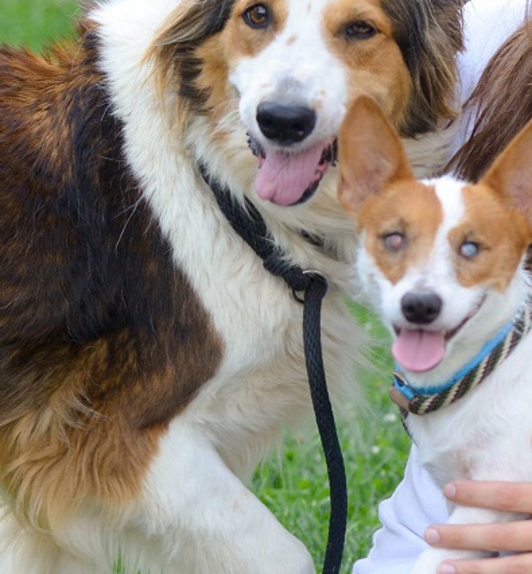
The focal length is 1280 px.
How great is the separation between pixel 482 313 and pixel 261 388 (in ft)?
3.07

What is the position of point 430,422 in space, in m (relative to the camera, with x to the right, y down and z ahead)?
(0.26, 0.22, 2.06)

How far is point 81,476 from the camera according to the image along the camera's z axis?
8.96ft

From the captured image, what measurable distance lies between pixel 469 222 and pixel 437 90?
920mm

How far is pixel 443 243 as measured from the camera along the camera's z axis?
1835 mm

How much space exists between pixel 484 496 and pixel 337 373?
91 centimetres

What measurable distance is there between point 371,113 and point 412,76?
83cm

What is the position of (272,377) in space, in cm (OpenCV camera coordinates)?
(1, 20, 274)

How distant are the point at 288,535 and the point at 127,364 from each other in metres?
0.50

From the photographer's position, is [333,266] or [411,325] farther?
[333,266]

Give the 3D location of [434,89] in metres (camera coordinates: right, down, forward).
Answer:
(0.35, -0.42, 2.69)

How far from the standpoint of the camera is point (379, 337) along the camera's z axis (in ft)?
13.9

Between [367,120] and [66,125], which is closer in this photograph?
[367,120]

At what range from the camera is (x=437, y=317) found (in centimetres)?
181

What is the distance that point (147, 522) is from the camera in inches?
106

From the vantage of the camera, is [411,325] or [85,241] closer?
[411,325]

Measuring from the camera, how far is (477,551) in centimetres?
202

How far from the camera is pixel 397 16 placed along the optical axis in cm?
264

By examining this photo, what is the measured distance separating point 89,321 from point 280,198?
522mm

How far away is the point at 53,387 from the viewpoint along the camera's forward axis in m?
2.74

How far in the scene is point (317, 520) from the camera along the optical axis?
11.4 ft
